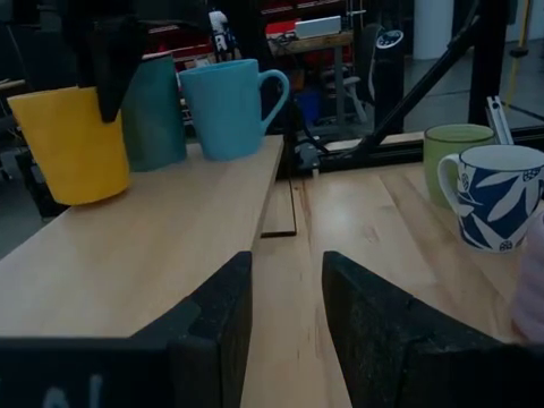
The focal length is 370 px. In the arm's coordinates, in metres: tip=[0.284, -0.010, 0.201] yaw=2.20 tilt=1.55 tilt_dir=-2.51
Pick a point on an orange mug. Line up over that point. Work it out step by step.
Orange mug: pixel (70, 141)
Spot straight below the gripper: (308, 402)
Gap right in the picture ≈ -0.165 m
Gap up in the picture ≈ 0.204 m
Picture right, in the arm's axes = (cos(yaw), sin(yaw)) = (cos(2.20), sin(2.20)) = (-0.589, 0.808)
Picture up, in the arm's axes = (-sin(yaw), cos(yaw)) = (-0.808, -0.589)
Move = gap right × picture right + gap up × picture up = -0.165 × (-0.589, 0.808) + 0.204 × (-0.808, -0.589) = (-0.068, -0.253) m
Target = tip + move = (0.284, -0.010) + (-0.068, -0.253) = (0.216, -0.263) m
Length of the move = √((-0.068)² + (-0.253)²) = 0.262 m
Lined up already (within 0.02 m)? 0.262 ≥ 0.02, so no
